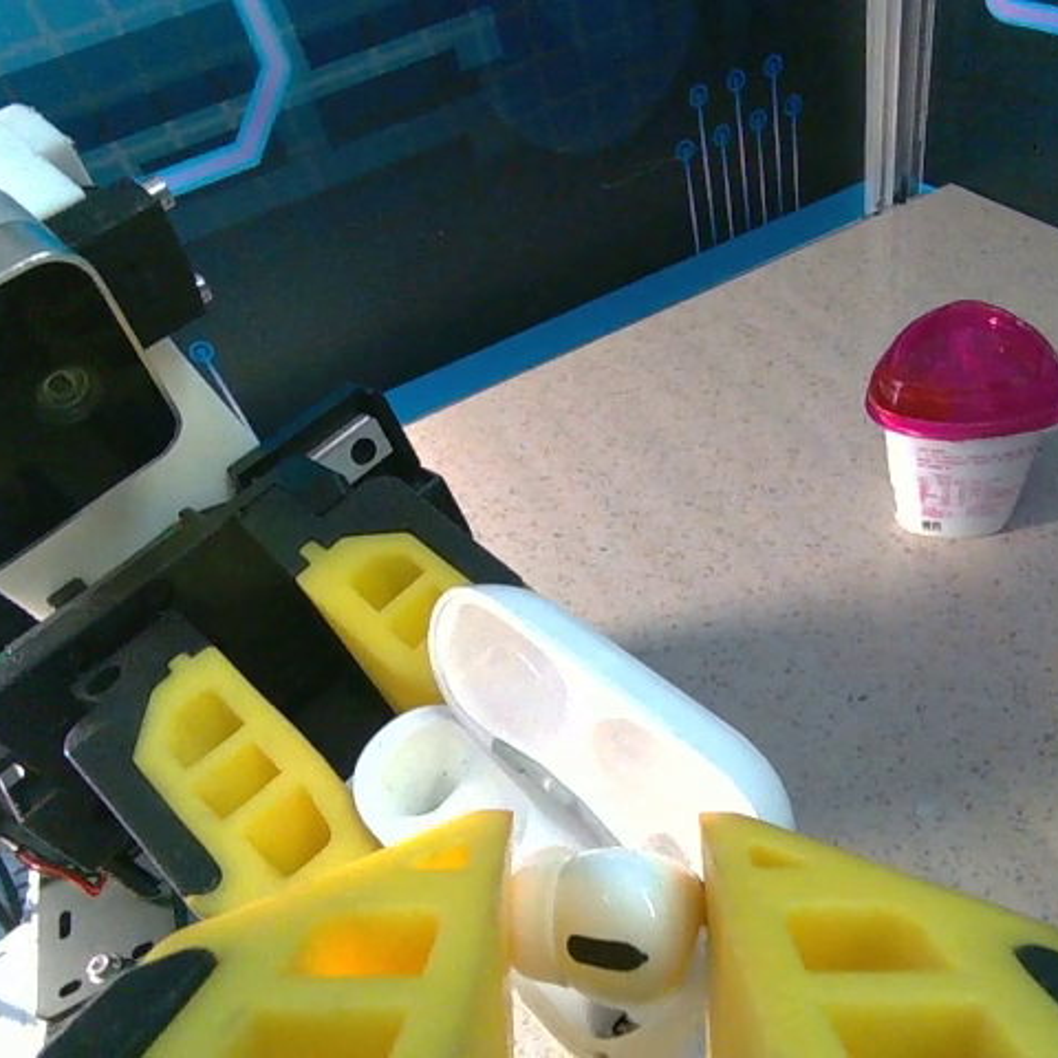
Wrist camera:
direction to move the pink-lidded cup located at <968, 386> to reach the tiny white rounded plastic earbud located at <605, 920>, left or right: left
Judged by distance to the camera, the tiny white rounded plastic earbud located at <605, 920> versus the pink-lidded cup located at <968, 386> is closer.
Looking at the image, the pink-lidded cup located at <968, 386> is positioned relative to the tiny white rounded plastic earbud located at <605, 920> in this vertical direction: up.
